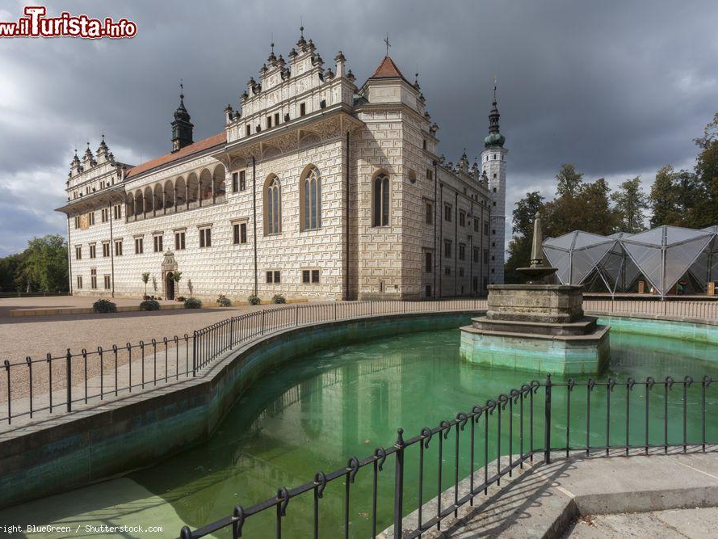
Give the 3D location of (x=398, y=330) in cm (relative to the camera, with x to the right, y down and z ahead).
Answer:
(169, 257, 1465)

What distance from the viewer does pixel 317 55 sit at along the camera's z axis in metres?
22.5

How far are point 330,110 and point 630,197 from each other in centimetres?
3635

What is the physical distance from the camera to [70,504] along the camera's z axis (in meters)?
3.86

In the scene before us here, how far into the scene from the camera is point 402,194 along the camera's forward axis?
70.3 feet

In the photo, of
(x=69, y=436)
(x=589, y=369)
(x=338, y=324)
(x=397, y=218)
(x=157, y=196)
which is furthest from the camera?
(x=157, y=196)

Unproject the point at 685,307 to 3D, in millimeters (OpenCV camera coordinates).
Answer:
(16679, 1926, 17110)

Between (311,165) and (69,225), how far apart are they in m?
40.8

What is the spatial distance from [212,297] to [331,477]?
96.9ft

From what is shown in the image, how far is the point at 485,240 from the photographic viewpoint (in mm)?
38741

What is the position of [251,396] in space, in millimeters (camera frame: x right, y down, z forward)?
(-2331, 2769, 7781)

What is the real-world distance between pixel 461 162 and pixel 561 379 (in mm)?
28876

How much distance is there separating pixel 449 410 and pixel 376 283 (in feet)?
49.0

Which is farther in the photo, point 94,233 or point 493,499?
point 94,233

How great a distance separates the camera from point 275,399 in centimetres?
765

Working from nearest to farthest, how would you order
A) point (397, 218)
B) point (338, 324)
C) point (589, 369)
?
point (589, 369)
point (338, 324)
point (397, 218)

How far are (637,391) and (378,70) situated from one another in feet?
74.7

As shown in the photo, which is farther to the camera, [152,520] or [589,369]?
[589,369]

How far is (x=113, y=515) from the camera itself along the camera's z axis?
3.75 metres

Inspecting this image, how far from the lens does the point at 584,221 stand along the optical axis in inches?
1337

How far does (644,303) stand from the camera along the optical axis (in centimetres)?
2010

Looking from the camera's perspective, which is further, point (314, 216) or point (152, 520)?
point (314, 216)

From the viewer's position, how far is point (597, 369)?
8639 millimetres
